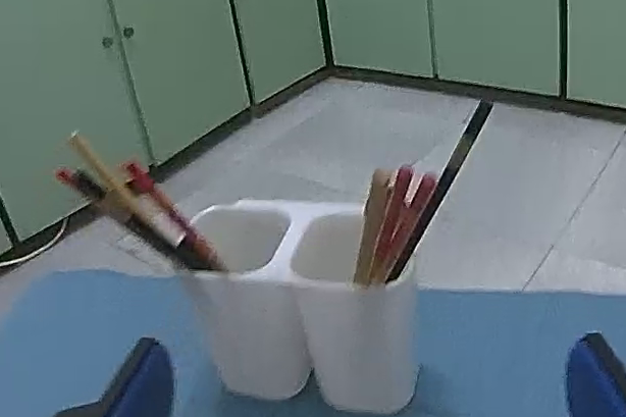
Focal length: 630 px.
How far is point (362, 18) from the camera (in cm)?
221.0
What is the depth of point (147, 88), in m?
1.712
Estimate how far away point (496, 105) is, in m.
2.017
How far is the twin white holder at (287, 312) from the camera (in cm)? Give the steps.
Physical span ≈ 13.6 cm
Edges: (191, 298), (414, 312)
Span in the image = √((414 - 191)² + (312 - 298)²) = 223 px
Distance = focal length × physical span / span in the image = 630 × 13.6 / 223 = 38.4 cm
